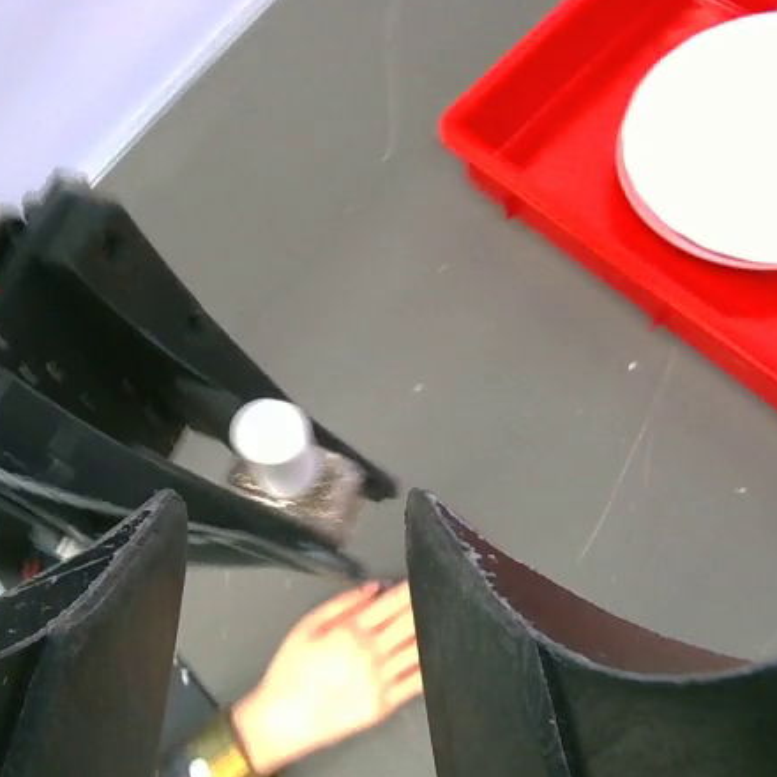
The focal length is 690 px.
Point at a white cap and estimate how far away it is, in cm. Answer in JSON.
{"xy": [269, 433], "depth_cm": 15.6}
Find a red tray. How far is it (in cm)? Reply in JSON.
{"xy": [535, 124], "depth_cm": 59.2}
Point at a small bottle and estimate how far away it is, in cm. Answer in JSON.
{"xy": [285, 472], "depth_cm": 16.8}
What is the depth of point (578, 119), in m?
0.589
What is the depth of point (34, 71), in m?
0.666
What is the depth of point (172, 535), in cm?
12.7
